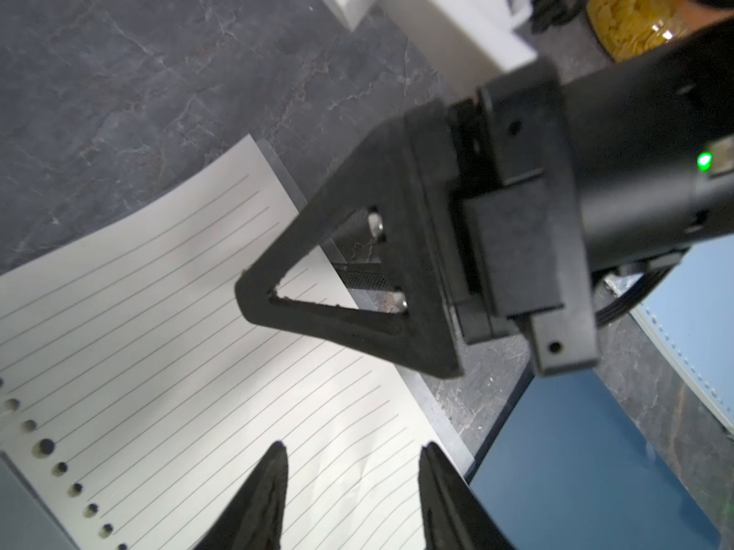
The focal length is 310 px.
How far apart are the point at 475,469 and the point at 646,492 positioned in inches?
5.80

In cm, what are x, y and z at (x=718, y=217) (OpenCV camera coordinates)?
(8.8, -1.4, 8.1)

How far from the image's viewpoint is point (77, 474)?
118 mm

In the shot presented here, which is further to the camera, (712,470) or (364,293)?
(712,470)

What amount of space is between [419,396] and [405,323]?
99 mm

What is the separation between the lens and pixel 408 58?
0.666 feet

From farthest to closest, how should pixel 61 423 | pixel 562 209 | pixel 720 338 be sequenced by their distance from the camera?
pixel 720 338, pixel 61 423, pixel 562 209

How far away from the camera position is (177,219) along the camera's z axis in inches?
5.58

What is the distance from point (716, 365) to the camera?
271mm

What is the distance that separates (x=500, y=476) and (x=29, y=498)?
22.5 centimetres

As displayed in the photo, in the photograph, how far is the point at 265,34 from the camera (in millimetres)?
170

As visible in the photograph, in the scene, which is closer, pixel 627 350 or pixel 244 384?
pixel 244 384

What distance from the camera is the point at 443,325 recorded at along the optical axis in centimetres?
8.3

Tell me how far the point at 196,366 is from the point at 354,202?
10.9 cm

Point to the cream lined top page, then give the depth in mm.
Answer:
[165,361], 133 mm

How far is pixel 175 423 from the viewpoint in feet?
0.43

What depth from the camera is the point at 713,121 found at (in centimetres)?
7.5

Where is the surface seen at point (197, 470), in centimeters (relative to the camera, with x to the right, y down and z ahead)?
(-7.5, 8.1, 13.2)
